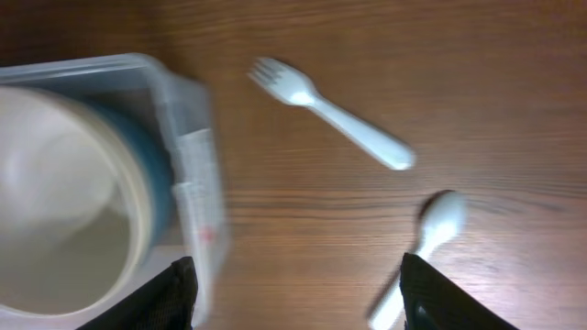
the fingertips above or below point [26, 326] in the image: above
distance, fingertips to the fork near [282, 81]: 192 mm
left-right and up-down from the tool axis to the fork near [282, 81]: 9 mm to the left / 30 mm up
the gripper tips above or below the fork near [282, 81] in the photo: below
